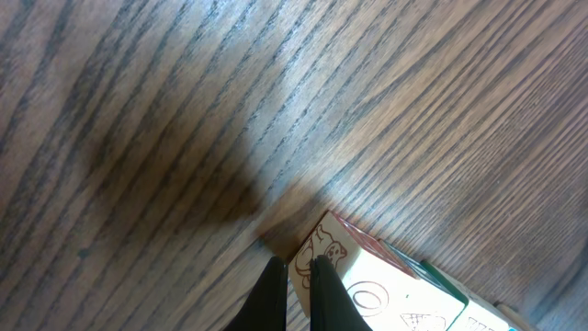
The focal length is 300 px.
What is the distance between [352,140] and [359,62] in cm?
2.9

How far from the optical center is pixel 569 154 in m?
0.15

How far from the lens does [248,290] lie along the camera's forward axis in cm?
12.4

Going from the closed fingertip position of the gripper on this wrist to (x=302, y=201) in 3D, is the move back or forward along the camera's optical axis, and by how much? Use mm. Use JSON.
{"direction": "forward", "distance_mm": 24}

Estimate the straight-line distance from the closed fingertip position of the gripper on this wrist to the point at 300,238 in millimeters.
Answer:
29

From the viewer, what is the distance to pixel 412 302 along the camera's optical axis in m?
0.11

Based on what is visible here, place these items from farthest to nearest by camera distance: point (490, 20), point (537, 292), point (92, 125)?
1. point (537, 292)
2. point (490, 20)
3. point (92, 125)

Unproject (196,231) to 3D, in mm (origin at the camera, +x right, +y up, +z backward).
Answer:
(-37, -24, -111)

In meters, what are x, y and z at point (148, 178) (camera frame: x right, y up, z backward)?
(-0.050, -0.004, -0.101)

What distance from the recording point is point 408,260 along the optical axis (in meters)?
0.13

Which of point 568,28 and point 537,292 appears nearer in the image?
point 568,28

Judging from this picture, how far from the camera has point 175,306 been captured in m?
0.12

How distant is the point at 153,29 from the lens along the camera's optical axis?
0.292 feet

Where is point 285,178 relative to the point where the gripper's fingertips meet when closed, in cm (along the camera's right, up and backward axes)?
(-0.3, 2.9, -1.9)

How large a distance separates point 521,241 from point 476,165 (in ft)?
0.20

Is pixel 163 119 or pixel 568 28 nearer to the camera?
pixel 163 119

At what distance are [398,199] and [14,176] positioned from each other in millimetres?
138

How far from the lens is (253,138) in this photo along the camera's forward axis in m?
0.11

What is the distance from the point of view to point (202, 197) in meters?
0.11

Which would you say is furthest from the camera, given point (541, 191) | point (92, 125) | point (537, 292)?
point (537, 292)

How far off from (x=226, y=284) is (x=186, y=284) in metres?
0.02

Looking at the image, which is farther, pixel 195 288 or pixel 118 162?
pixel 195 288

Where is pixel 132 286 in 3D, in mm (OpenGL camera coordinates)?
(-61, -45, -111)

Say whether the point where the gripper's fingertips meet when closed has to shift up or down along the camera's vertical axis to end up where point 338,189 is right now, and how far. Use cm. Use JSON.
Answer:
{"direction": "up", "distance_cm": 2.4}

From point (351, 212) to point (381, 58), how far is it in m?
0.06

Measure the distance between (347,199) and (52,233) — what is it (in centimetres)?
10.6

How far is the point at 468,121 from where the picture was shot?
12.8cm
